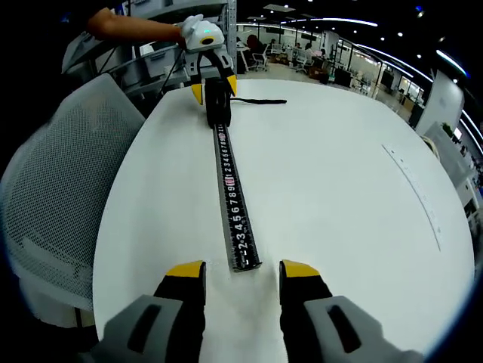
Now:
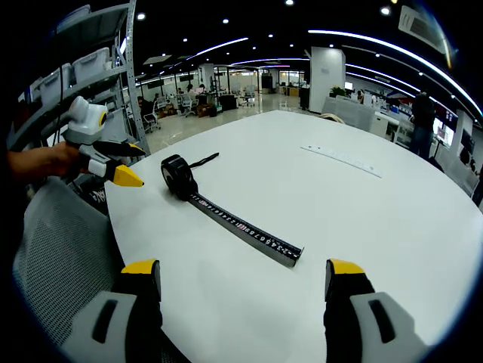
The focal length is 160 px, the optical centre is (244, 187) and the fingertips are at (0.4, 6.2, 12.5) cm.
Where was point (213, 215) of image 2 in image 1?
[218, 153]
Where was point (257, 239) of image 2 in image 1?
[229, 206]
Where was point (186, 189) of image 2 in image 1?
[216, 116]
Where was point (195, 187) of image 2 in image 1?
[228, 118]
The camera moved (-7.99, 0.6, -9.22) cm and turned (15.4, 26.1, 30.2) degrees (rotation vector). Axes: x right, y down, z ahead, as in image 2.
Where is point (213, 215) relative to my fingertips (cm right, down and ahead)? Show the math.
In image 1: (218, 153)
Lens distortion: small
Corrected for the turn = (218, 153) rotated by (-15.4, -26.1, -30.2) degrees = (129, 236)
Shift in x = 129 - 213 = -84 px
Pixels from centre = 129 - 244 = -115 px
Depth = (focal length × move right - pixels from centre × move ahead) / shift = (160 × (-7.99) - (-115) × (-9.22)) / (-84) = (-1278.4 - 1060.3) / (-84) = -2338.7 / (-84) = 27.8 cm
Right of the camera ≈ -5.5 cm
Down from the camera ≈ 5.0 cm
From the fingertips = (right, down, depth) - fingertips = (-5.5, 5.0, 27.8) - (0.4, 6.2, 12.5) = (-5.9, -1.2, 15.3) cm
Is that point where the fingertips would close? no
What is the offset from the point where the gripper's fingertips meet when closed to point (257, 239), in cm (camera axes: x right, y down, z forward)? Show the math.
In image 1: (229, 206)
Lens distortion: small
Corrected for the turn = (229, 206) rotated by (-15.4, -26.1, -30.2) degrees = (174, 286)
Shift in x = 174 - 257 = -83 px
Pixels from centre = 174 - 244 = -70 px
Depth = (focal length × move right - pixels from centre × move ahead) / shift = (160 × (-7.99) - (-70) × (-9.22)) / (-83) = (-1278.4 - 645.4) / (-83) = -1923.8 / (-83) = 23.2 cm
Right of the camera ≈ 2.0 cm
Down from the camera ≈ 7.9 cm
From the fingertips = (right, down, depth) - fingertips = (2.0, 7.9, 23.2) - (0.4, 6.2, 12.5) = (1.6, 1.7, 10.7) cm
Is that point where the fingertips would close? no
